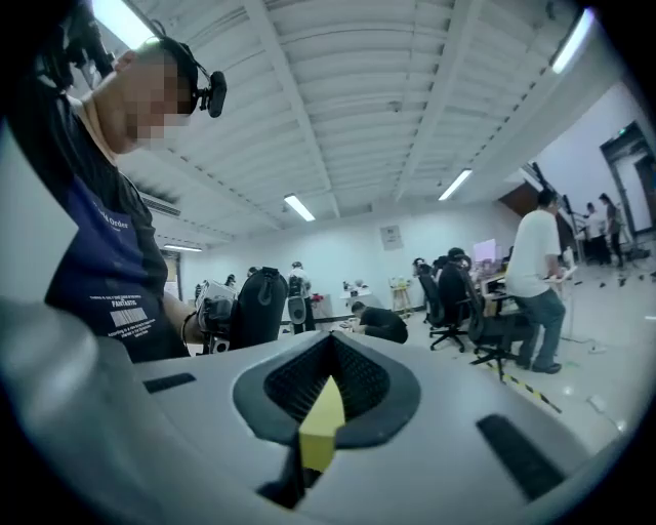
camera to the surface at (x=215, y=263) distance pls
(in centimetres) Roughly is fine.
512 cm from the camera.

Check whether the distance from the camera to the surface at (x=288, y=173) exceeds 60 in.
yes

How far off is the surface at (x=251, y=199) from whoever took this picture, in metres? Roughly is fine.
Roughly 3.08 m from the viewpoint.

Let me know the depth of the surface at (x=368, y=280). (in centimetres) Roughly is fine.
386 cm.

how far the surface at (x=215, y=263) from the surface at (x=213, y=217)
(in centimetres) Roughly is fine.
I get 249 cm.

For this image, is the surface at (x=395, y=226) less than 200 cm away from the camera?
no

